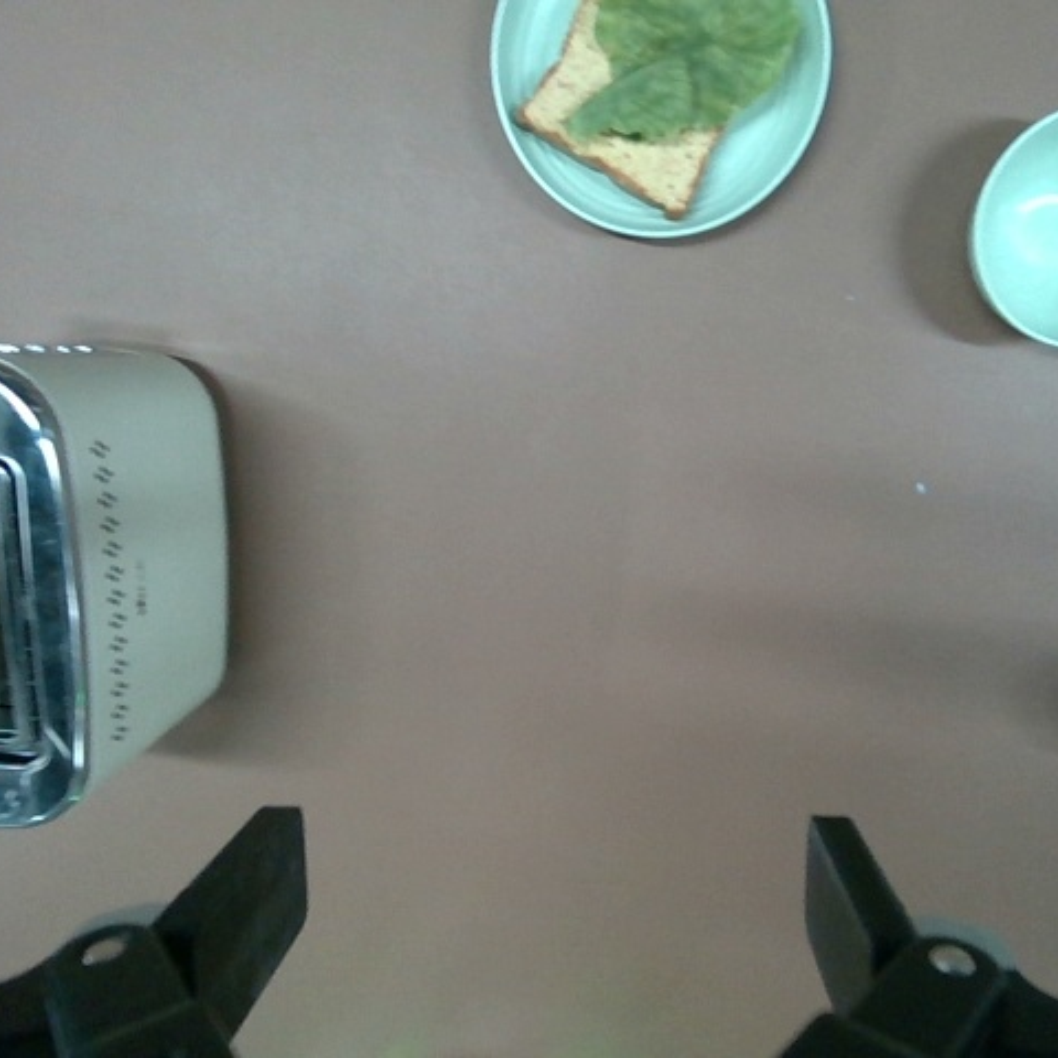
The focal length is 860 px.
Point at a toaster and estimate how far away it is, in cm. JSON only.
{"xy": [62, 497], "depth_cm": 41.5}
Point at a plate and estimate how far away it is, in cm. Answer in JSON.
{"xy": [763, 144], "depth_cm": 52.2}
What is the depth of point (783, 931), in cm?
64.7
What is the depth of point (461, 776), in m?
0.63
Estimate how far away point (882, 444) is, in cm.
56.7
